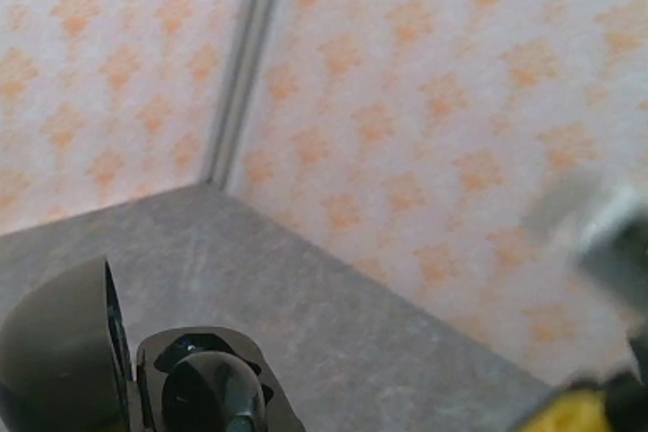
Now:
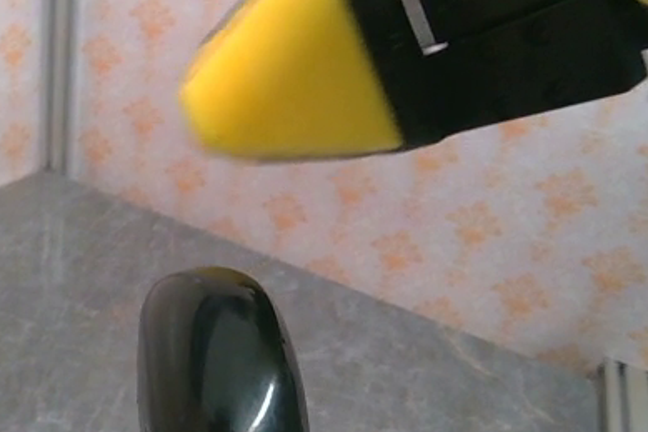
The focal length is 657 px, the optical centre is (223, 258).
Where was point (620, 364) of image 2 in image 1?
out of view
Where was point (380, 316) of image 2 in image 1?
[522, 386]
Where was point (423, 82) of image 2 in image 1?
moved
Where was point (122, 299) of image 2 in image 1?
[269, 318]
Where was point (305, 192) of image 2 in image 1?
[461, 247]
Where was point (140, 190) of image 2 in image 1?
[293, 217]
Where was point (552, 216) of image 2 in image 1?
out of view
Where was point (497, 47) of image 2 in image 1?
moved
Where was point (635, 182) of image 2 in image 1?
out of view
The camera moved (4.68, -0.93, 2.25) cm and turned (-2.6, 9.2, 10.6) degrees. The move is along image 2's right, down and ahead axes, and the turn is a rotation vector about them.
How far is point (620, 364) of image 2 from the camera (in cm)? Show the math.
Match in image 1: out of view, so can't triangulate
Estimated depth ≈ 68.9 cm
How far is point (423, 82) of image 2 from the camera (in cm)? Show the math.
Match in image 1: it moved, so can't triangulate
Estimated depth ≈ 17.9 cm
